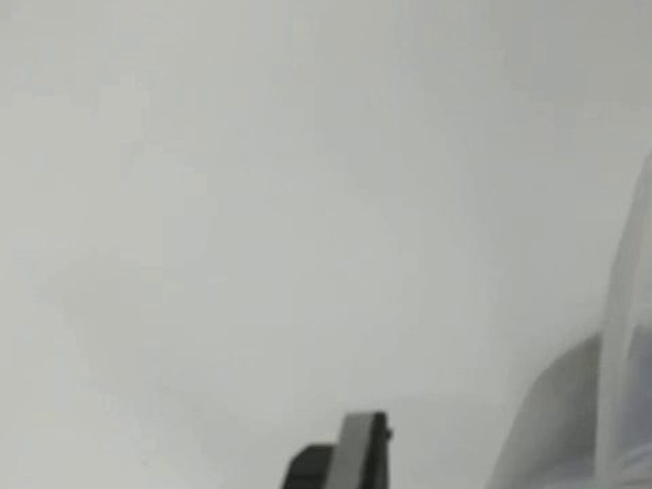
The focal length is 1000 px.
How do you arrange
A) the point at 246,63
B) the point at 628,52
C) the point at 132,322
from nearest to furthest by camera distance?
the point at 628,52 < the point at 246,63 < the point at 132,322

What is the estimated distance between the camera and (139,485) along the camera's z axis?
0.965 ft

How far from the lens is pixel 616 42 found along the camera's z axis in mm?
211

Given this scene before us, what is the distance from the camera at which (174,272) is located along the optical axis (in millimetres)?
264

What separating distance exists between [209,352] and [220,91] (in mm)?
70

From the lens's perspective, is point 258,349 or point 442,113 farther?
point 258,349

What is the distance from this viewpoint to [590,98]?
216 millimetres

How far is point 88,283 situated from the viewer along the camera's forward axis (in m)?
0.274

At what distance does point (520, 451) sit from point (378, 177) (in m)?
0.072

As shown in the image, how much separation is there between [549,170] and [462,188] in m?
0.021

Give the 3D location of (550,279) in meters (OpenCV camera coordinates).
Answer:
(0.053, 0.008, 0.233)

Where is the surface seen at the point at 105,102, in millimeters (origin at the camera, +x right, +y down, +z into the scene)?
(-52, -33, 253)

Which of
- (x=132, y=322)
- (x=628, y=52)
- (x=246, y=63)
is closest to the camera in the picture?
(x=628, y=52)

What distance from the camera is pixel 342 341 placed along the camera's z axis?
25.6 centimetres

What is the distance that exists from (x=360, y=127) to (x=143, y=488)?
5.09 inches

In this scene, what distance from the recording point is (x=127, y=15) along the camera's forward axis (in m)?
0.244

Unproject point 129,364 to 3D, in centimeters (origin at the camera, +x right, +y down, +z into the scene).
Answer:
(-5.3, 3.3, 27.9)

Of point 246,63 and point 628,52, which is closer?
point 628,52

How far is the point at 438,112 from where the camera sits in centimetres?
22.8

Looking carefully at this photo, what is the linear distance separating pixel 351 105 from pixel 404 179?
21mm

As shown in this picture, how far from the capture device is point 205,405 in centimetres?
27.7

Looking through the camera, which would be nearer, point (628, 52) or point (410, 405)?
point (628, 52)
